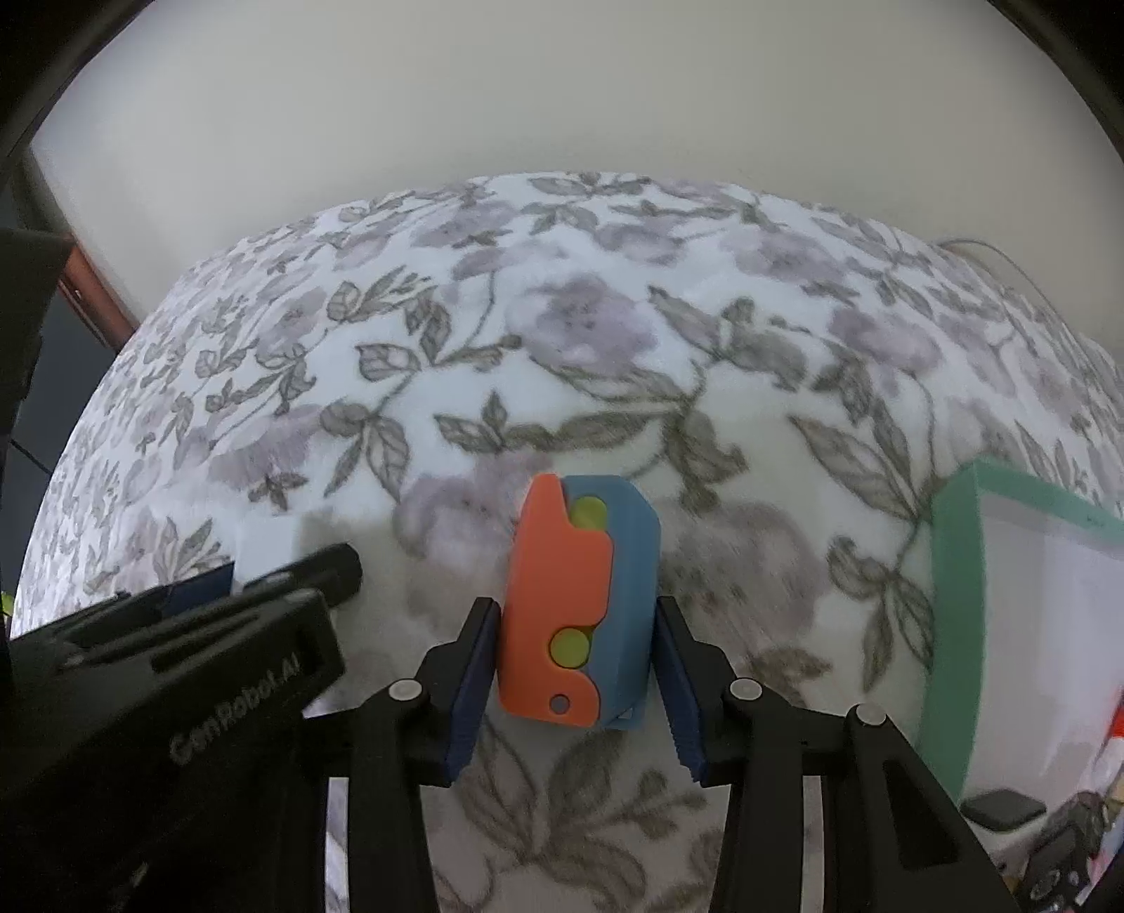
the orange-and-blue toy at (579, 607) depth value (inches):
4
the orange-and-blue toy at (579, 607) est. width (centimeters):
4
